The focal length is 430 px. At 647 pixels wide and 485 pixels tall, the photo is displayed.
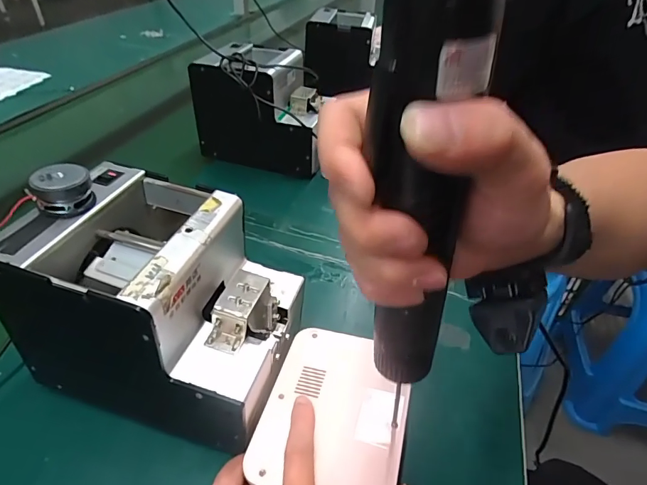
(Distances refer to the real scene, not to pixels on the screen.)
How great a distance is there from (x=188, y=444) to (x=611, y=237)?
13.94 inches

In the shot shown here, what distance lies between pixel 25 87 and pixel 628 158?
3.397 ft

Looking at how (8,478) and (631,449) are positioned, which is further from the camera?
(631,449)

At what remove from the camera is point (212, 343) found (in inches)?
11.78

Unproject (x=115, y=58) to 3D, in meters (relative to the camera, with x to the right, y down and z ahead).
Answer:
(-0.529, -0.467, 1.081)

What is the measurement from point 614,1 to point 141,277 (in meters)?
0.76

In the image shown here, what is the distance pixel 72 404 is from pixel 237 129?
407 mm

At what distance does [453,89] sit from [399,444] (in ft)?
0.77

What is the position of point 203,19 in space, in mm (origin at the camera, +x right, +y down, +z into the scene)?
(-426, -793, 1512)

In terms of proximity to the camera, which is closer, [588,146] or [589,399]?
[588,146]

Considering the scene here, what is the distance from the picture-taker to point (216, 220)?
11.94 inches

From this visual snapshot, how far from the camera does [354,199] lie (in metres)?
0.16

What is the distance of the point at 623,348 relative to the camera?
40.05 inches

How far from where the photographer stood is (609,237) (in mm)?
322

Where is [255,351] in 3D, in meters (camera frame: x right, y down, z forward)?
(-0.048, 0.077, 0.301)

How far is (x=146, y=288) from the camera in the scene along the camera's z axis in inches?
9.71

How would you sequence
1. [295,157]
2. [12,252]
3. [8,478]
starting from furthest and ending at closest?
[295,157] > [8,478] > [12,252]

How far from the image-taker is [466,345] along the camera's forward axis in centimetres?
41.5

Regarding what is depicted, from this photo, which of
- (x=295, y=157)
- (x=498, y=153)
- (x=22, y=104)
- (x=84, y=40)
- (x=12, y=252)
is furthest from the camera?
(x=84, y=40)

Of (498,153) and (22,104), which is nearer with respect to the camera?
(498,153)

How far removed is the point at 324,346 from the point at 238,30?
1366 millimetres

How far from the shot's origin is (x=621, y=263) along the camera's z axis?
1.064 feet

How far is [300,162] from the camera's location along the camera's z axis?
0.62 meters
